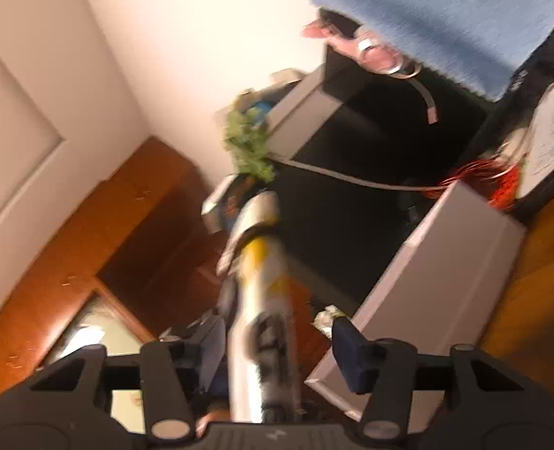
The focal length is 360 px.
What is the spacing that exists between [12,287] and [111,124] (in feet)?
4.449

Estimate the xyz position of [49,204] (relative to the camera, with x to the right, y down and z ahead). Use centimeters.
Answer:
(-148.4, -14.7, 200.0)

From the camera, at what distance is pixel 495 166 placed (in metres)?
0.564

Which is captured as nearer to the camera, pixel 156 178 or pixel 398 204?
pixel 398 204

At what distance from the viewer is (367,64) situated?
21.20 inches

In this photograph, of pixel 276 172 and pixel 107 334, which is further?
pixel 107 334

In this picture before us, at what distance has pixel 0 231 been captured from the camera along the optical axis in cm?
173.3

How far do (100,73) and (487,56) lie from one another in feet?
6.578

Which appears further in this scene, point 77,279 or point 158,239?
point 158,239

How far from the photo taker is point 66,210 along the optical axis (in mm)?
2152

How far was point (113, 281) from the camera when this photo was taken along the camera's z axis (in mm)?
2253

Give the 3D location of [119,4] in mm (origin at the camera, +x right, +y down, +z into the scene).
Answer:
(-680, -963, 1229)

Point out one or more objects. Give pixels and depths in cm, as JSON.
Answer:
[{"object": "grey box", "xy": [439, 276], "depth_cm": 34.9}]

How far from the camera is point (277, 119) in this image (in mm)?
806

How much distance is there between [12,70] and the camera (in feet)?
4.246

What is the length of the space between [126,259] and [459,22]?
2.319 metres

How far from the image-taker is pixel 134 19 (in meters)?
1.271

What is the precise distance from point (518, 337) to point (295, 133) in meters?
0.646
